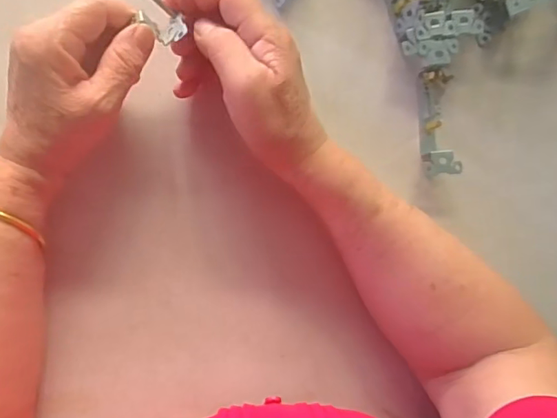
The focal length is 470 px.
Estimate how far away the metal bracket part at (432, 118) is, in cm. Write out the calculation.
Opposite edges: (431, 69), (442, 174)
Physical span: about 8.8 cm
Span in the image = sqrt((442 - 431)^2 + (174 - 69)^2) = 106 px
Depth = focal length * physical span / span in the image = 470 * 8.8 / 106 = 39.0 cm
